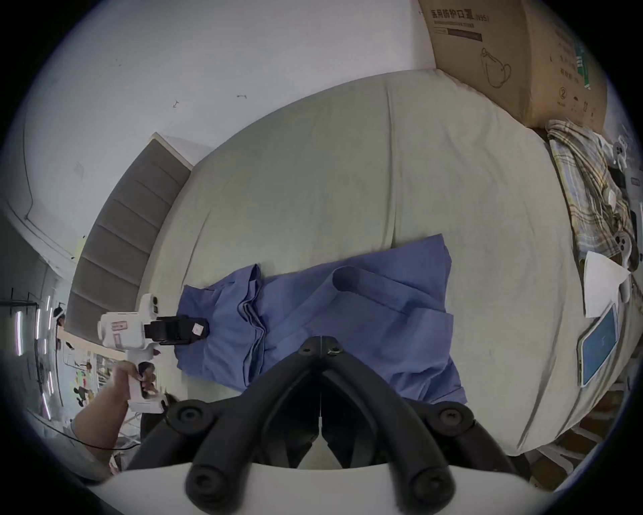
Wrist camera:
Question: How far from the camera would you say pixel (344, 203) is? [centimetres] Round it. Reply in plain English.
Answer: Pixel (344, 203) has a depth from the camera of 29 centimetres.

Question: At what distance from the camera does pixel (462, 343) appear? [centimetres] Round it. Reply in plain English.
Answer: Pixel (462, 343) appears at a camera distance of 15 centimetres.

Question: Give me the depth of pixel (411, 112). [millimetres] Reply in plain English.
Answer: Pixel (411, 112) lies at roughly 337 millimetres from the camera.

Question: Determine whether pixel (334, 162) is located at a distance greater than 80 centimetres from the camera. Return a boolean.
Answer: false

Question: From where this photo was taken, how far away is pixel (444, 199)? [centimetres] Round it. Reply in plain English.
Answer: Pixel (444, 199) lies at roughly 23 centimetres from the camera.

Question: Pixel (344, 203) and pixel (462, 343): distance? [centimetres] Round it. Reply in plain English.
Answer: The actual distance between pixel (344, 203) and pixel (462, 343) is close to 25 centimetres.

